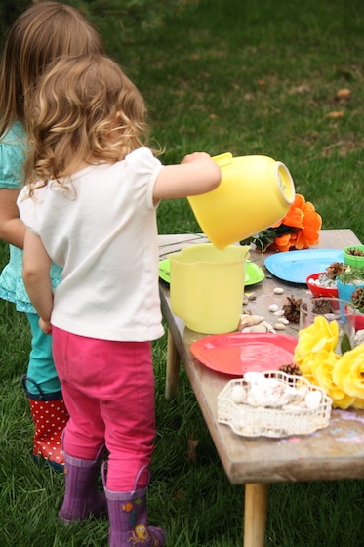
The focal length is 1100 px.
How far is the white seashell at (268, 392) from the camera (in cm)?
178.0
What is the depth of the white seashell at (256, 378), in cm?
182.3
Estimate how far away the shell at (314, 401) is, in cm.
177.1
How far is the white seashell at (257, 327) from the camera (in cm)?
210.5
